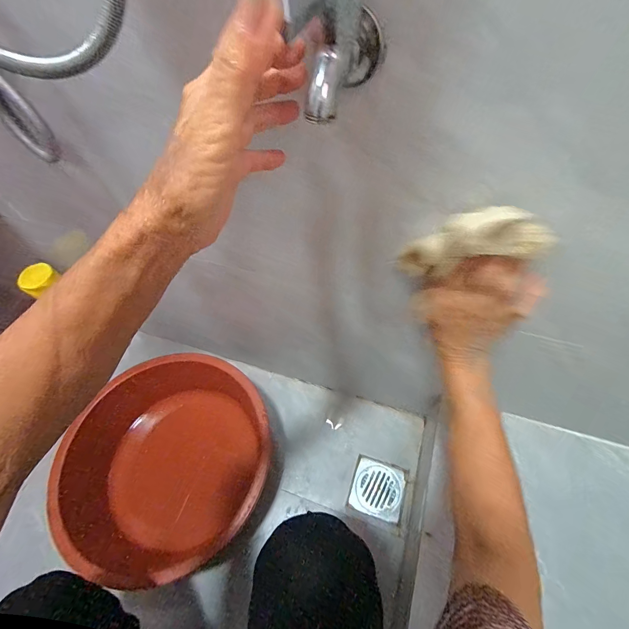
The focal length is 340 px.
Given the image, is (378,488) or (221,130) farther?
(378,488)

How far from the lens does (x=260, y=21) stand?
13.3 cm

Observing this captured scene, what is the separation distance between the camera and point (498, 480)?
0.31 meters

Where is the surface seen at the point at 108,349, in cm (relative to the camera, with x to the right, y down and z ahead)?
(-12.5, 2.1, 20.5)

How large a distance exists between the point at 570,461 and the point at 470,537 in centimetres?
39.2

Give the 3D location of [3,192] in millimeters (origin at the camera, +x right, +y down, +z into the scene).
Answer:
(-597, -235, 647)

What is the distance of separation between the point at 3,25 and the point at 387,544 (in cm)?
86.0

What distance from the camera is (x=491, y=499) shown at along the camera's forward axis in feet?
0.99

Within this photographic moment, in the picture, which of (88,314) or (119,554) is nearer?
(88,314)

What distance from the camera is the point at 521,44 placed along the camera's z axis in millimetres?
207

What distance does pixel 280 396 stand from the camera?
77.9 cm

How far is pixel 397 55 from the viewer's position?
0.731 feet

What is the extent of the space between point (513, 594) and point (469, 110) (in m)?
0.37

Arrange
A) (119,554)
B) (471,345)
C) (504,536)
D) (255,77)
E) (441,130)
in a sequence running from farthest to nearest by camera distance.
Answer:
(119,554) > (471,345) > (504,536) > (441,130) > (255,77)

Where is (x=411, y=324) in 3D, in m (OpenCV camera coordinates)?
(0.129, 0.014, 0.450)

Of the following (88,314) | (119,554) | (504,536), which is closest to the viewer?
(88,314)

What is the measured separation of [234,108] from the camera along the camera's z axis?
15.0 centimetres

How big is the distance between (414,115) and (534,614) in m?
0.39

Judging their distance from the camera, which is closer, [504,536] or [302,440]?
[504,536]

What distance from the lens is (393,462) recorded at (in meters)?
0.69

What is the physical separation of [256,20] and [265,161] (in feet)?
0.42

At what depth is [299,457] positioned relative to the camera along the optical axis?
0.72 meters

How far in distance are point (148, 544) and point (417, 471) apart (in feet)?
1.73
